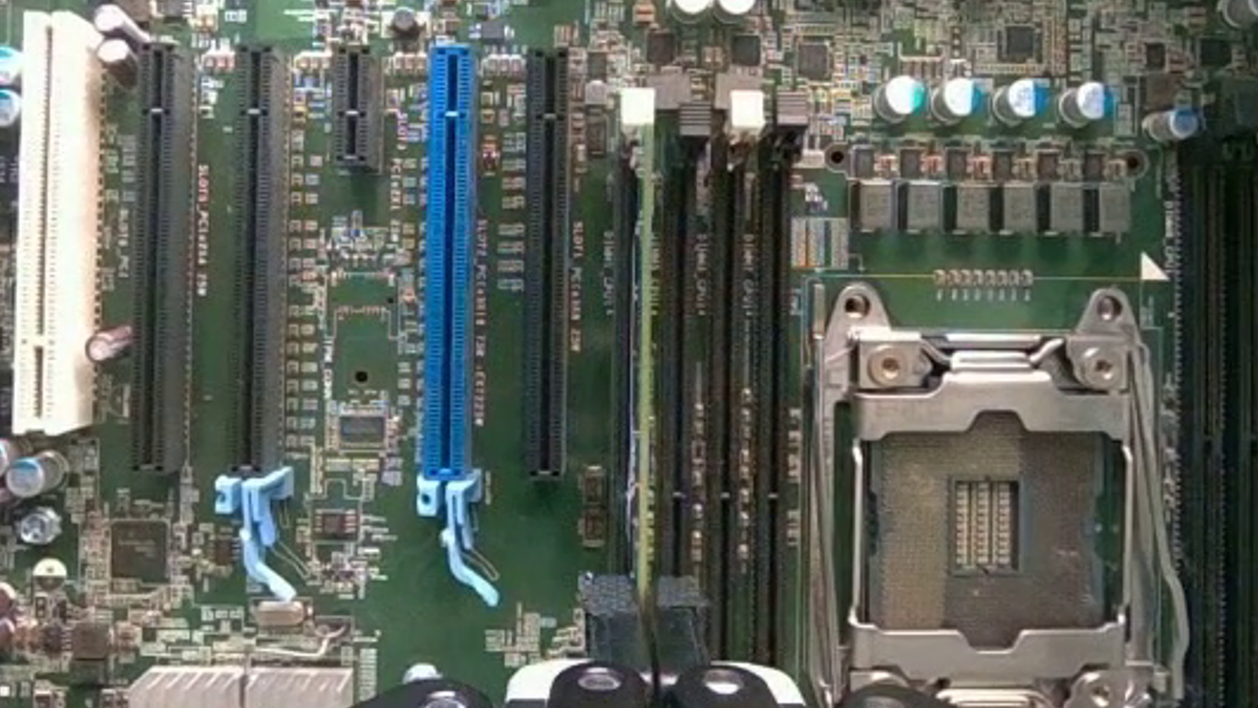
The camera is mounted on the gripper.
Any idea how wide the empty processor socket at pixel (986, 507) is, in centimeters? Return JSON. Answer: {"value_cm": 4.7}
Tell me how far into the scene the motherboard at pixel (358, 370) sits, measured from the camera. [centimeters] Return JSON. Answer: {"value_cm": 20.4}
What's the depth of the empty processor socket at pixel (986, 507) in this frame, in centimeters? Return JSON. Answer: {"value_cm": 20.2}
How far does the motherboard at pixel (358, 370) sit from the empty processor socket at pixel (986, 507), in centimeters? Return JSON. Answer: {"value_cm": 14.0}
